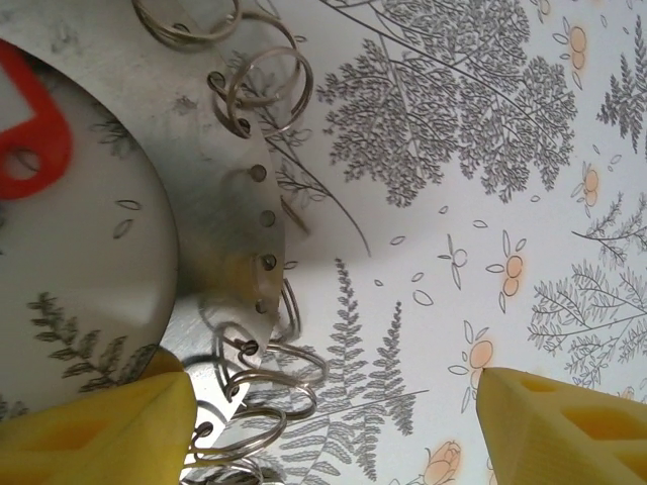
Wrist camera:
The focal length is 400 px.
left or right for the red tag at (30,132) left
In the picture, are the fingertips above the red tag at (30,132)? no
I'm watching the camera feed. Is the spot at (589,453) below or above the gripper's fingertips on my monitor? below
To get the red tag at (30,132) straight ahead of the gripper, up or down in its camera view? up
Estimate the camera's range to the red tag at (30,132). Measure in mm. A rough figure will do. 73
